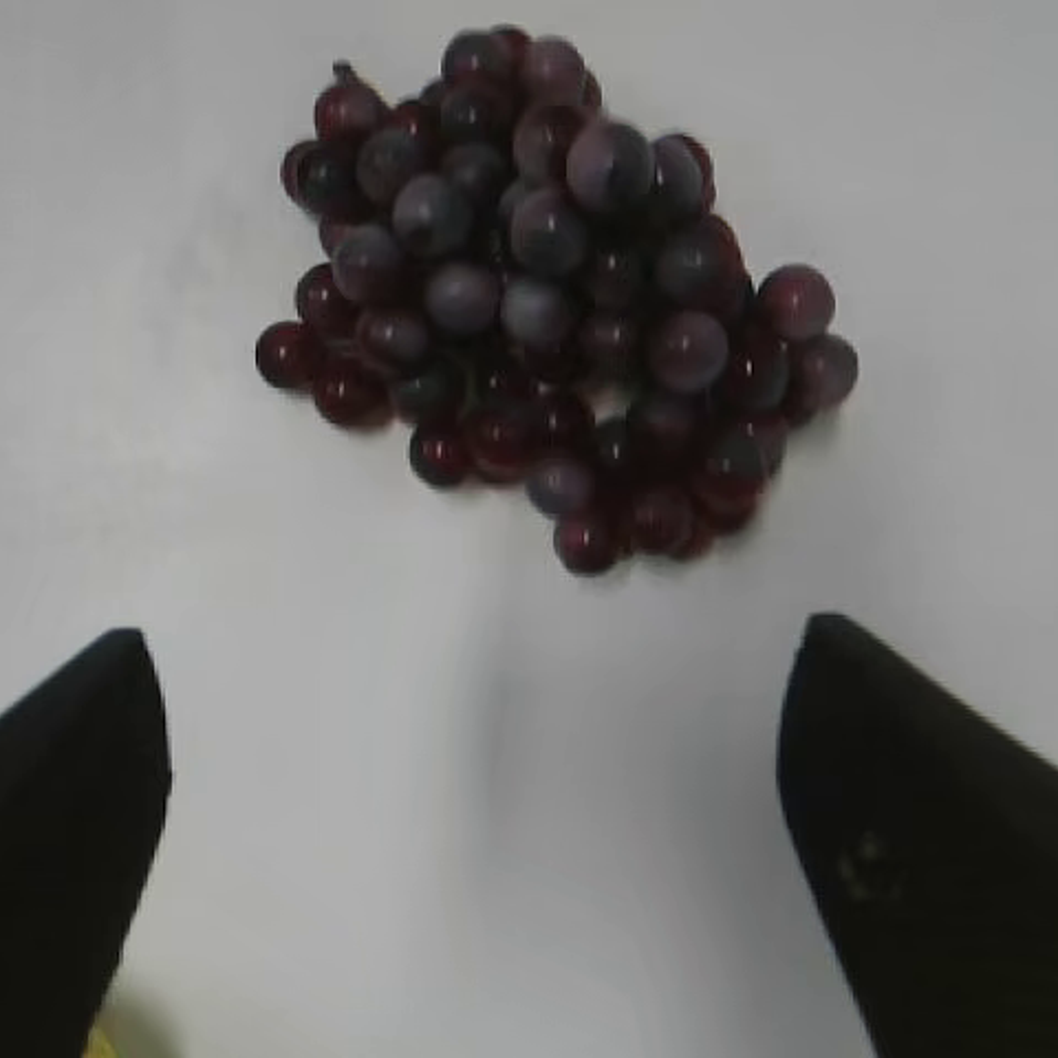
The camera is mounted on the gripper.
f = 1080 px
Guess how far the white counter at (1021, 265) is from the lens. I need it in inches. A rough figure will do. Answer in a sentence.
The white counter sits about 11 inches away.
Kindly provide the distance between the white counter and the grape at (545, 287). I need it in inches. A rough figure will do. Answer in a sentence.
My estimate is 5 inches.
